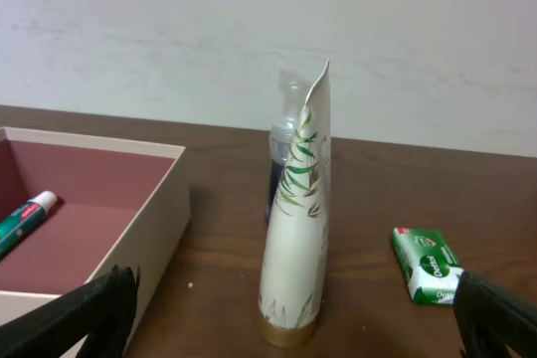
> Which side of the bottle located at (282,134) needs a block so the toothpaste tube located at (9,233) can't slide sideways into it, right or left, from the camera's view?
left
> Pushing the toothpaste tube in a straight line until it touches the bottle located at (282,134): which way does the toothpaste tube travel in the camera's view, left or right?
right
